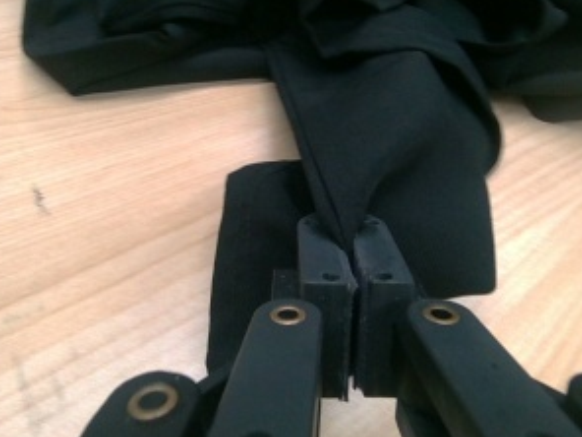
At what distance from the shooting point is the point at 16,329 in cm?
14.2

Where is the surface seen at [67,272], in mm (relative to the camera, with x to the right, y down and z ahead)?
(-81, 20, 155)

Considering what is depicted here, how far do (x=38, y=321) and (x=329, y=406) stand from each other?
101mm

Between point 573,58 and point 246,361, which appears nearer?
point 246,361

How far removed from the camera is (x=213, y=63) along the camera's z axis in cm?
22.4

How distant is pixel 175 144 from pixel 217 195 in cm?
3.6

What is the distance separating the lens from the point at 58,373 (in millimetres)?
135

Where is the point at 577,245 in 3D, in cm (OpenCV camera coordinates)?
(12.4, 1.2, 18.2)

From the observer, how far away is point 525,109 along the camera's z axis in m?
0.24

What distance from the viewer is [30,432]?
0.408 ft

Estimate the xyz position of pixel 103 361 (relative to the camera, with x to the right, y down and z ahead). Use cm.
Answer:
(-6.1, 4.6, 13.8)

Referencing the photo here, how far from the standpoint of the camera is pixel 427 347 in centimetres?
6.4

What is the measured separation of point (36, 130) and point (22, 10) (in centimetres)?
10.6

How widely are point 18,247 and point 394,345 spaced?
14.6 centimetres

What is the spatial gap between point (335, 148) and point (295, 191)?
0.02 metres

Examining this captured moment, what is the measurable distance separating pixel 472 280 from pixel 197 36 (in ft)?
0.57

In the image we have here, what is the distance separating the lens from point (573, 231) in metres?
0.19

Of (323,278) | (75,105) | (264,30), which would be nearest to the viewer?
(323,278)

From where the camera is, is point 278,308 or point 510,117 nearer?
point 278,308

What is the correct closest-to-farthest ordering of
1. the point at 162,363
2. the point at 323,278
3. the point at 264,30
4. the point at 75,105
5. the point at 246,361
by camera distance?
1. the point at 246,361
2. the point at 323,278
3. the point at 162,363
4. the point at 75,105
5. the point at 264,30

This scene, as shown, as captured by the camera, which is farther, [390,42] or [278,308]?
[390,42]

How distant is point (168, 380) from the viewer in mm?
62

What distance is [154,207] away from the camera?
0.578 feet
